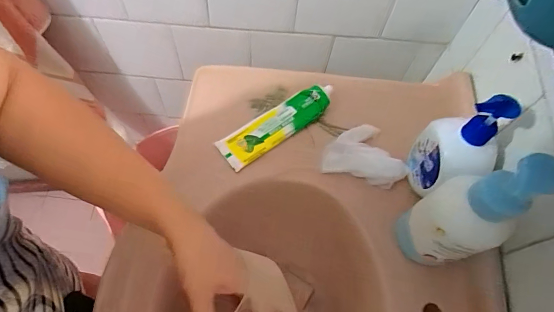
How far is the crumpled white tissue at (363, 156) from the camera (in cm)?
49.9
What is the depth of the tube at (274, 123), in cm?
52.2
